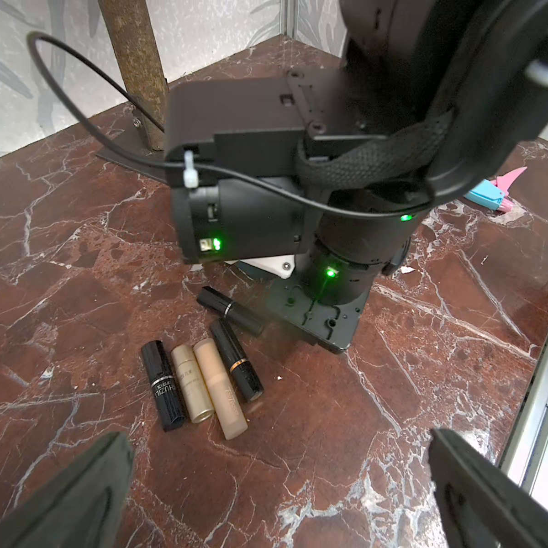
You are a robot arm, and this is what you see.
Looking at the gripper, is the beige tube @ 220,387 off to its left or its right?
left
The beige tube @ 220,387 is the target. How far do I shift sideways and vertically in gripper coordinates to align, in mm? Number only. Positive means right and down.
(-50, 118)
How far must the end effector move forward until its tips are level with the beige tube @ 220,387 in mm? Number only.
135
